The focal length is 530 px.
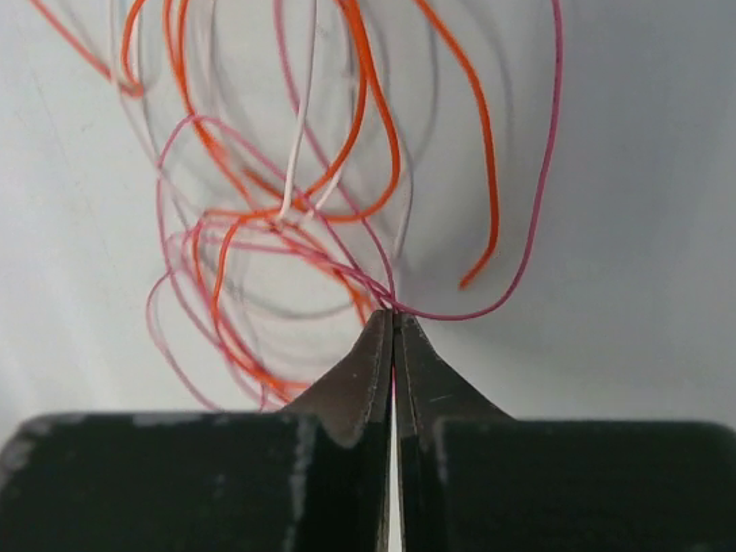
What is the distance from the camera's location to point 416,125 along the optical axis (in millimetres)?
130

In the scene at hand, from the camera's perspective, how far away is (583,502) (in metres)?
0.03

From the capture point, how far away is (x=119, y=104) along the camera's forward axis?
0.644 feet

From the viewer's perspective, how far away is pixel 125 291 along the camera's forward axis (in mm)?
254

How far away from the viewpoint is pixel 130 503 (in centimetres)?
3.2

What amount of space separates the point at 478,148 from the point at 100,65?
0.486 ft

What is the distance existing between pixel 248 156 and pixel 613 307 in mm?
116

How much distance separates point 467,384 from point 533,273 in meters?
0.05

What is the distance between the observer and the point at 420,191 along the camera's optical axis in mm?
137

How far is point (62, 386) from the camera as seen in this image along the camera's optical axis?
0.36m

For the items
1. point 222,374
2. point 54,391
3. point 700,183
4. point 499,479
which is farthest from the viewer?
point 54,391

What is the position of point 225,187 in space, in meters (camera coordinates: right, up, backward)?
(-0.048, 0.030, -0.181)

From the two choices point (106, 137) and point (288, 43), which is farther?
point (106, 137)

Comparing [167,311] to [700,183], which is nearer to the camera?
[700,183]

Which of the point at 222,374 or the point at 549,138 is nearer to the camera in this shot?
the point at 549,138

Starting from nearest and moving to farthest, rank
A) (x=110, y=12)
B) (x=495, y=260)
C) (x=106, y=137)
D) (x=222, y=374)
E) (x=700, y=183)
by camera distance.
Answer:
(x=700, y=183) → (x=495, y=260) → (x=110, y=12) → (x=106, y=137) → (x=222, y=374)

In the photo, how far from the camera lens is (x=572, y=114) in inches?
4.24

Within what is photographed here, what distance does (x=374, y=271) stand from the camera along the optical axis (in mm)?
158

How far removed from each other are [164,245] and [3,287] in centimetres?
19.9

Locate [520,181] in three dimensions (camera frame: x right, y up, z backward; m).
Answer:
(0.035, 0.022, -0.121)

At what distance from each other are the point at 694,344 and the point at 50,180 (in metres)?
0.27

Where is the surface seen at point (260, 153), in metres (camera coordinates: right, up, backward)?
(-0.033, 0.038, -0.165)
